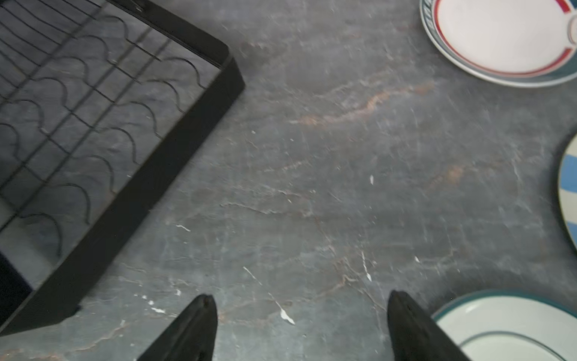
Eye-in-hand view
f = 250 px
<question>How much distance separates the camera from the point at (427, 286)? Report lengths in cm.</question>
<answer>approximately 23.2 cm</answer>
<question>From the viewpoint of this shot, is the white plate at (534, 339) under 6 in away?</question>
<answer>no</answer>
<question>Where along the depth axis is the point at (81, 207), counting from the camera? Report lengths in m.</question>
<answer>approximately 0.284 m</answer>
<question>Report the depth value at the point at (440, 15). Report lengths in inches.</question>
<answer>approximately 11.5 in</answer>
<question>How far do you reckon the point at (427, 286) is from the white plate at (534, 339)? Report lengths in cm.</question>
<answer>approximately 8.5 cm</answer>
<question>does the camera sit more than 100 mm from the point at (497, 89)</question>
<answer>yes</answer>
